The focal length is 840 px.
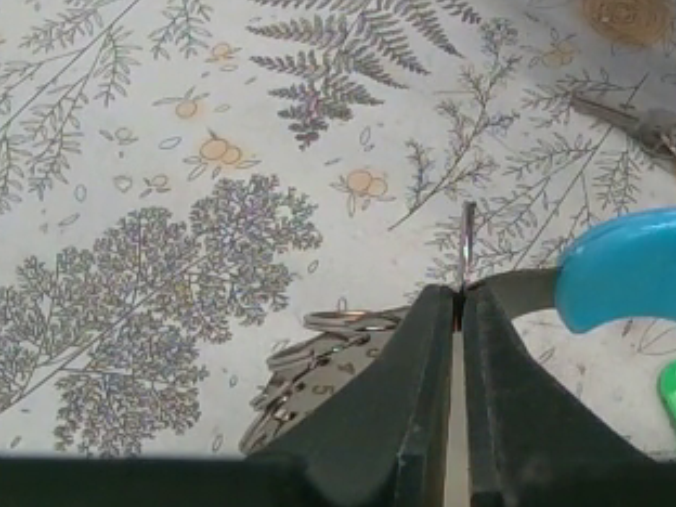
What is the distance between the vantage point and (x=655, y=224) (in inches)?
5.32

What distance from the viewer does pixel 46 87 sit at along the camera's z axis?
1.196 ft

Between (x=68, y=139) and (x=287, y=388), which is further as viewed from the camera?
(x=68, y=139)

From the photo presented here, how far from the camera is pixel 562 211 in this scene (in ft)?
1.054

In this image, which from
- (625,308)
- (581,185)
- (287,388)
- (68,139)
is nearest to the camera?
(625,308)

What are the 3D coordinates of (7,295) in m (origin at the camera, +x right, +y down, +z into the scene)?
(-0.115, 0.014, 0.320)

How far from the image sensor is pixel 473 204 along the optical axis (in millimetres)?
317

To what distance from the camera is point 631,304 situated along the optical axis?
0.489 feet

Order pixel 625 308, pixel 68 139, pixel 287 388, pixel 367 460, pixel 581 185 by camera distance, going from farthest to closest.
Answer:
pixel 68 139
pixel 581 185
pixel 287 388
pixel 625 308
pixel 367 460

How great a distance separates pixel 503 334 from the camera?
0.118 metres

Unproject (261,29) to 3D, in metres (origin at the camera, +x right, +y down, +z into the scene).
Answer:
(-0.033, -0.099, 0.374)

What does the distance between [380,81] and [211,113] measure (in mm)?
71

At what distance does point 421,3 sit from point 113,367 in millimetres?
203

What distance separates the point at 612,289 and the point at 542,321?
158 mm

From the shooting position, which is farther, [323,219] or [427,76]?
[427,76]

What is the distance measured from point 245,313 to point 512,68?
0.154 m

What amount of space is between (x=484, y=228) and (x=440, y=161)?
35 millimetres

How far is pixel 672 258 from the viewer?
13.9 centimetres

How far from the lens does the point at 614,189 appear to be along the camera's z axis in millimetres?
325

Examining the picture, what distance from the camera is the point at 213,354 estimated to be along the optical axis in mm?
304

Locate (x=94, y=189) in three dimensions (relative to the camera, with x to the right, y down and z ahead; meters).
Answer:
(-0.092, -0.025, 0.340)

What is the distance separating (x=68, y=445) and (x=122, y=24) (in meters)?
0.183

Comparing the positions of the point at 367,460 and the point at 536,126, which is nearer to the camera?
the point at 367,460
